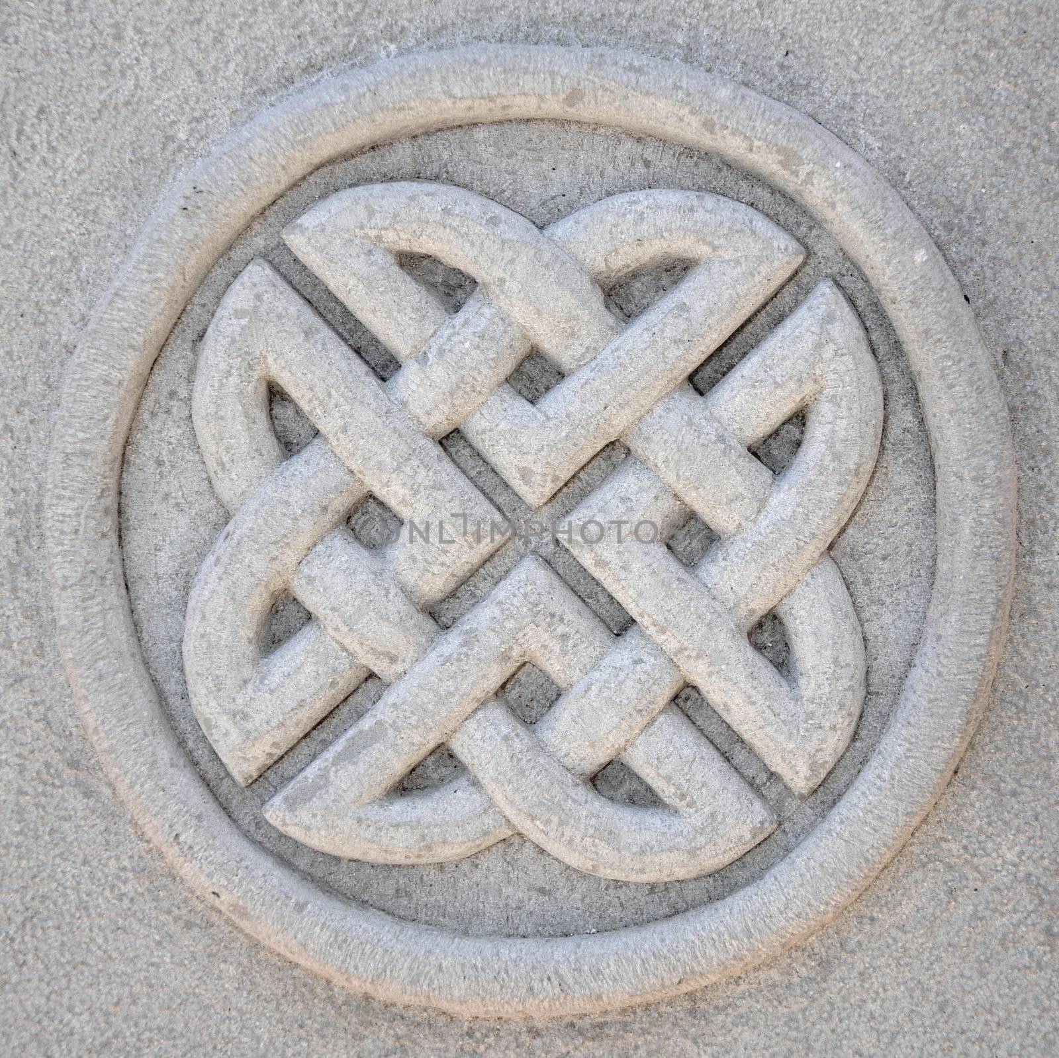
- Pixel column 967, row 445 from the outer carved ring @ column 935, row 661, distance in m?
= 0.090
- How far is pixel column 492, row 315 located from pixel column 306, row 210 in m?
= 0.093
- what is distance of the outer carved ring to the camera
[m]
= 0.627
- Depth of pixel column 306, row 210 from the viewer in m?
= 0.639
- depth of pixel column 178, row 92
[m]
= 0.649
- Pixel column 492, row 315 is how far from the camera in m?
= 0.622
